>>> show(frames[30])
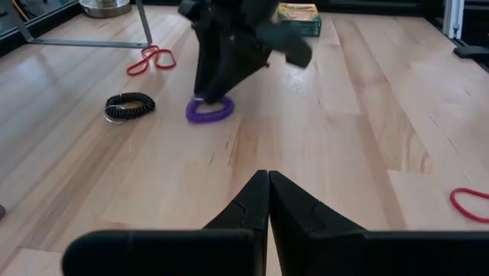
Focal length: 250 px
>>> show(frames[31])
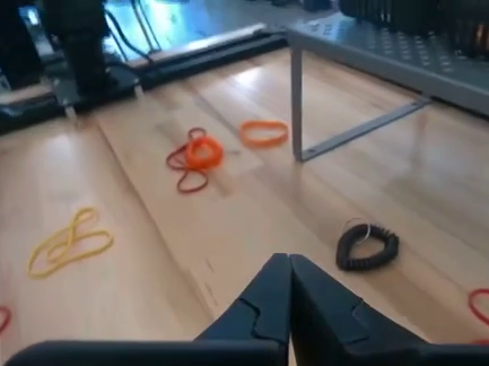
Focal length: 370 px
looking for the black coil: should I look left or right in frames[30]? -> Left.
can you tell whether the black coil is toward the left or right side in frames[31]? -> Right.
